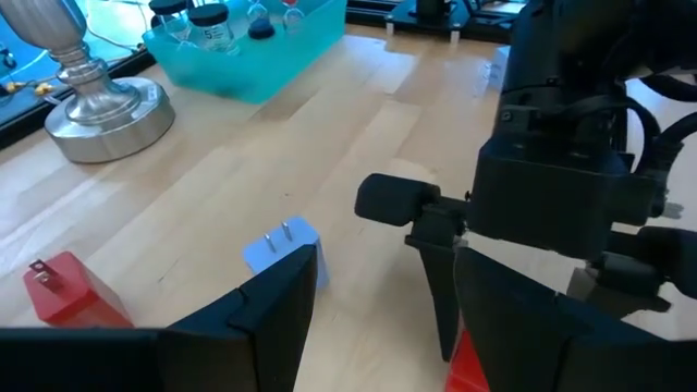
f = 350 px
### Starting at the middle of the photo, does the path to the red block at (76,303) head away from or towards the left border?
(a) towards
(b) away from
a

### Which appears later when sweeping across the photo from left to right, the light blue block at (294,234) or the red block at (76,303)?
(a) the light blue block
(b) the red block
a

